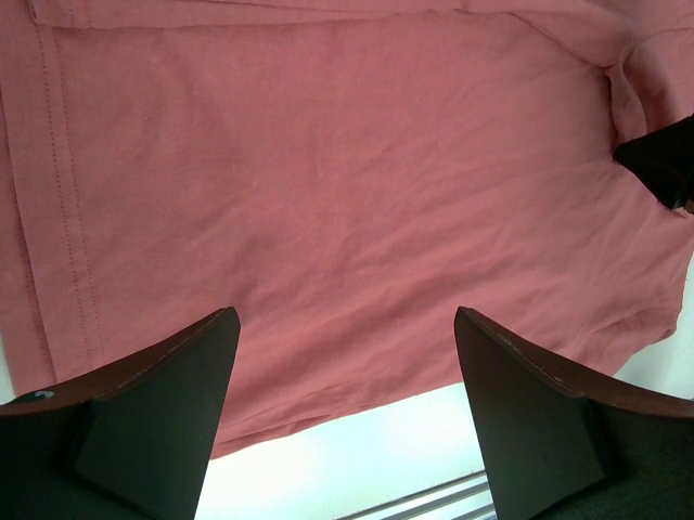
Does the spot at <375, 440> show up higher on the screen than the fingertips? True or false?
false
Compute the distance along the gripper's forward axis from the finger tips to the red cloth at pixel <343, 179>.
~11.5cm
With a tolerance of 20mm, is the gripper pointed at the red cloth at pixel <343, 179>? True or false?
false
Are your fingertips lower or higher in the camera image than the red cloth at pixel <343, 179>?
lower
